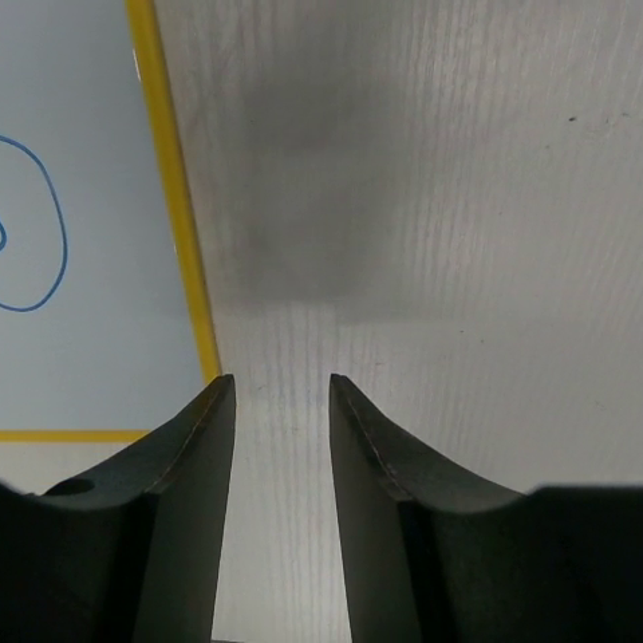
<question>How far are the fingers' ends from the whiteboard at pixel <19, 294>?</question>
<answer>Around 94 mm.</answer>
